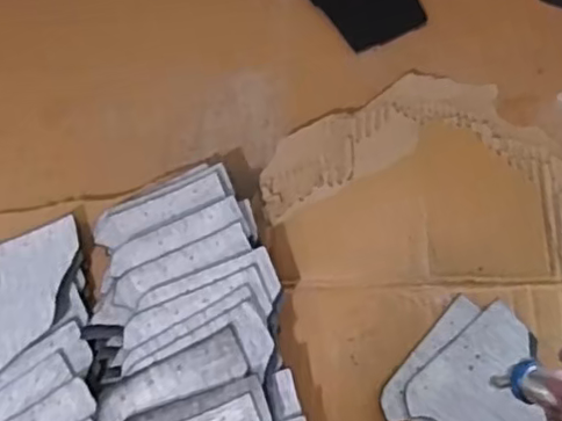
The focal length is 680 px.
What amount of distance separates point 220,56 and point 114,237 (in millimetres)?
194

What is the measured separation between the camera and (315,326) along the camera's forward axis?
544mm

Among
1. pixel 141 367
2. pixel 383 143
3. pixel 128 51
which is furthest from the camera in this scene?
pixel 128 51

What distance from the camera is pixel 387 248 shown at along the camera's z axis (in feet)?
1.796

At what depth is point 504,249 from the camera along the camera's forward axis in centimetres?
53.5

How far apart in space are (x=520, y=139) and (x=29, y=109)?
44.2 centimetres

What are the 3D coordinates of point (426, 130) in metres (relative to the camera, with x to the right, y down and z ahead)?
(0.124, -0.068, 0.570)

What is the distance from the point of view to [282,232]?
22.28 inches

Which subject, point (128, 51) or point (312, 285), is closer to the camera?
point (312, 285)

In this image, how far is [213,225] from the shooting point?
1.789ft

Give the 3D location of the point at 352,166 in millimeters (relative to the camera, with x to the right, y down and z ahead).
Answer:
(60, -37, 567)

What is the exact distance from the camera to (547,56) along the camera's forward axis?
57.9 cm

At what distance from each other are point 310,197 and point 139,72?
0.687ft

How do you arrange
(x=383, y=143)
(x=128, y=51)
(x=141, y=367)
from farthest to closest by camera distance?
(x=128, y=51) > (x=383, y=143) > (x=141, y=367)

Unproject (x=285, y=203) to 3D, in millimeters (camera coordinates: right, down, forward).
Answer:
(4, -6, 570)

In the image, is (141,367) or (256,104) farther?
(256,104)

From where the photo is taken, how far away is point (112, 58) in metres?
0.656

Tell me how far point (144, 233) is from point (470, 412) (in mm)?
278

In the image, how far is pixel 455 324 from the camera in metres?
0.518

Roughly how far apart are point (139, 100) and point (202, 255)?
17.9cm

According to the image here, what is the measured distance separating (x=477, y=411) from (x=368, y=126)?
23.8 cm

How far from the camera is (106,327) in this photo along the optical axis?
539mm

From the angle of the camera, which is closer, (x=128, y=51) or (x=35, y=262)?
(x=35, y=262)
